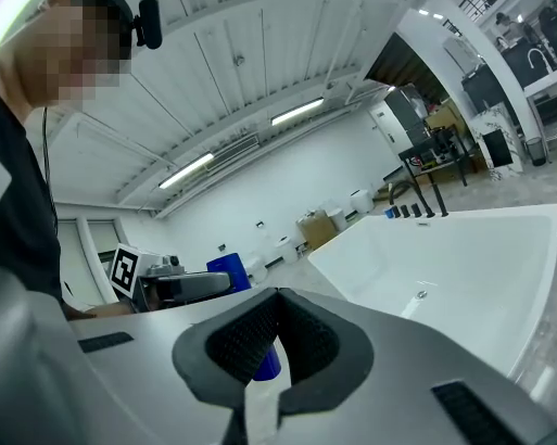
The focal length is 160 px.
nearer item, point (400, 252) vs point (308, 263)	Point (400, 252).
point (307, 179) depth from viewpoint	4.05 m.
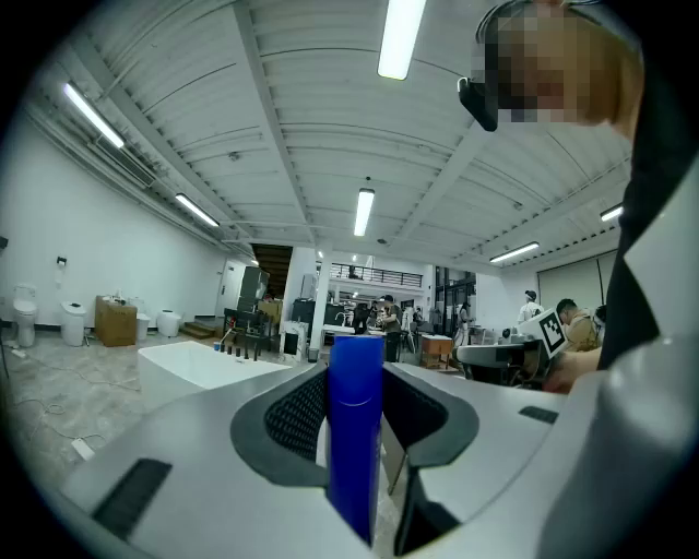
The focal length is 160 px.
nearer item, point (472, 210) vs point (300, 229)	Point (472, 210).
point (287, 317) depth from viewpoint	4.03 m.
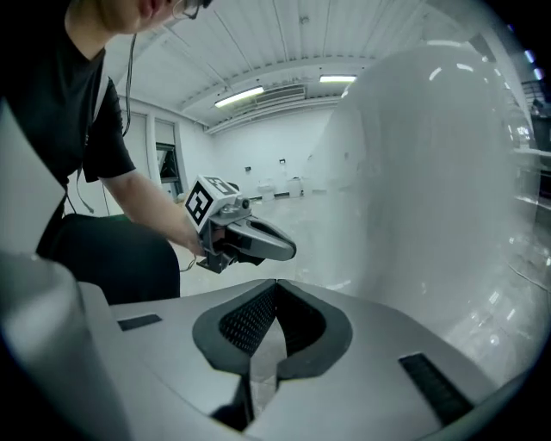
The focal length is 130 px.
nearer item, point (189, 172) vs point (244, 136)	Point (189, 172).
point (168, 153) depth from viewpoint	2.61 m.
